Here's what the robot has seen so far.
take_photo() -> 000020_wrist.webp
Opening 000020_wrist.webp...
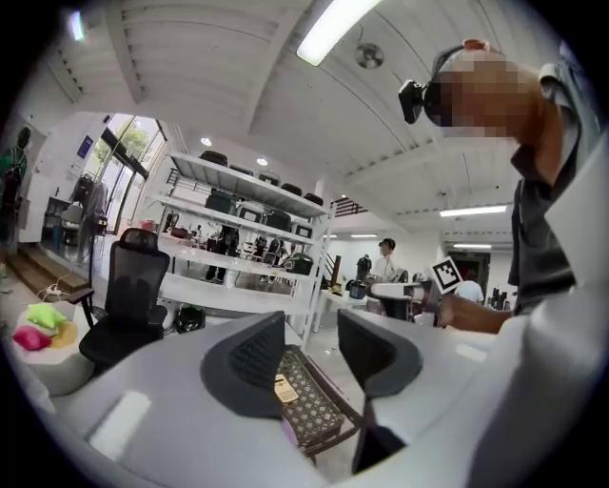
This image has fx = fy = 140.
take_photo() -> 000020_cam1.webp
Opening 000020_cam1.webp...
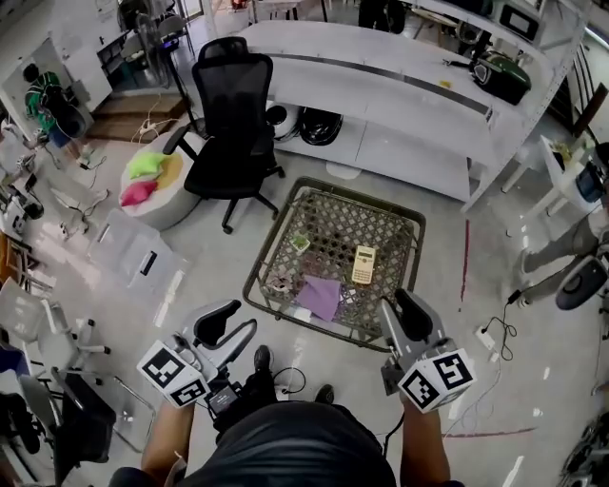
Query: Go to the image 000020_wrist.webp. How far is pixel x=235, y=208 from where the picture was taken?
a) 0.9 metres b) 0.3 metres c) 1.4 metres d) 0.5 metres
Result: c) 1.4 metres
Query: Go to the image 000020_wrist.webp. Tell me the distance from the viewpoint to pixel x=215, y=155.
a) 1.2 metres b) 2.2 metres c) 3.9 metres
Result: a) 1.2 metres
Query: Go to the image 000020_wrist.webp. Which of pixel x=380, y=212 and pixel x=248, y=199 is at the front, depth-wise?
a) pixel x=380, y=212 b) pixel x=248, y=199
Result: b) pixel x=248, y=199
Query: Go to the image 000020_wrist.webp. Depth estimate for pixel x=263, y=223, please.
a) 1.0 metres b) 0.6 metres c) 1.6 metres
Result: c) 1.6 metres
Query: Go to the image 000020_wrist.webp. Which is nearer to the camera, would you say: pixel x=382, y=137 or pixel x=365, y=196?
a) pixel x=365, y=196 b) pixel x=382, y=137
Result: b) pixel x=382, y=137
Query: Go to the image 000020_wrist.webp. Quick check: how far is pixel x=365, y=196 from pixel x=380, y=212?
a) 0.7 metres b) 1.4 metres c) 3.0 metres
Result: a) 0.7 metres
